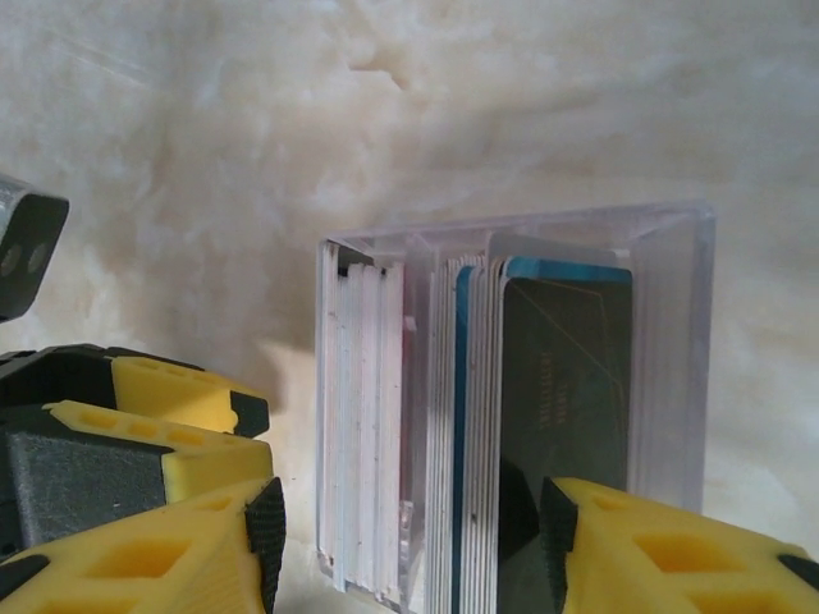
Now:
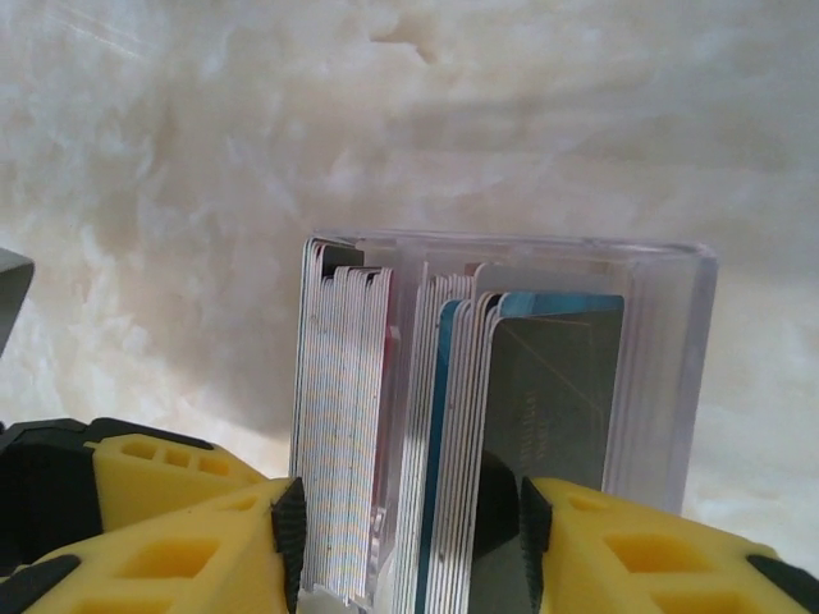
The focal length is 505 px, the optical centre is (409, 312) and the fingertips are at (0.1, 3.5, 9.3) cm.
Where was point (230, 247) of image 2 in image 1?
[223, 263]
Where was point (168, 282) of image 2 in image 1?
[165, 296]
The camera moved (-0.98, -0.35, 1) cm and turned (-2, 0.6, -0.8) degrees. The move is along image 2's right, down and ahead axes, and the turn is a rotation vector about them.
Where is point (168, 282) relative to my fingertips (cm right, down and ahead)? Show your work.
Match in image 1: (165, 296)
Lens distortion: small
Corrected for the turn = (165, 296) rotated by (2, -0.6, 0.8) degrees = (158, 275)
Parallax in x = 158 − 168 = -10 px
Pixels from centre = 158 − 409 = -251 px
Depth = (focal length × move right − pixels from centre × move ahead) ÷ parallax = (505 × (-0.98) − (-251) × 1) ÷ (-10) = (-494.9 − (-251)) ÷ (-10) = -243.9 ÷ (-10) = 24.4 cm
Right of the camera ≈ -11.8 cm
Down from the camera ≈ -1.5 cm
Offset = (right, down, depth) − fingertips = (-11.8, -1.5, 24.4) − (0.1, 3.5, 9.3) = (-11.9, -5.0, 15.1) cm
Is that point where the fingertips would close? no
